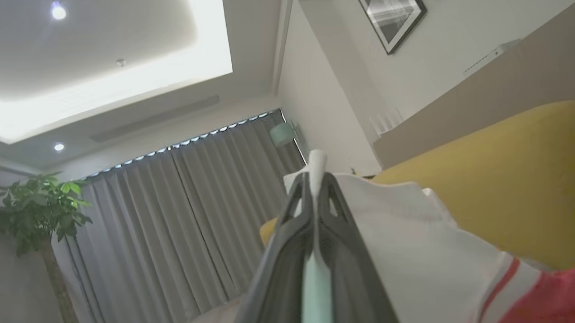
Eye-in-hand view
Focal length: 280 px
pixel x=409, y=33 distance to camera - 1536 millimeters
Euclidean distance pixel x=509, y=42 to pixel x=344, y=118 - 1276 millimeters
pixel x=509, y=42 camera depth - 944 millimeters
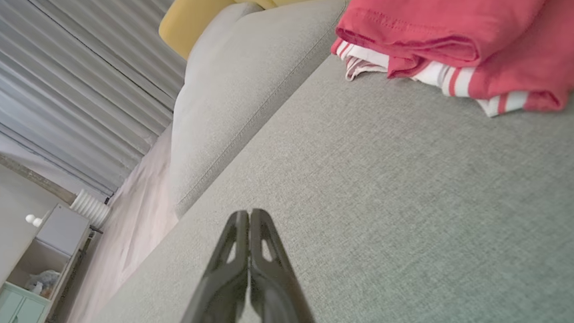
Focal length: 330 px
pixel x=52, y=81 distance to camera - 3217 millimeters
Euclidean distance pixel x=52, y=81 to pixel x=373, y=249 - 4021 millimeters
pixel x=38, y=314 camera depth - 1834 millimeters
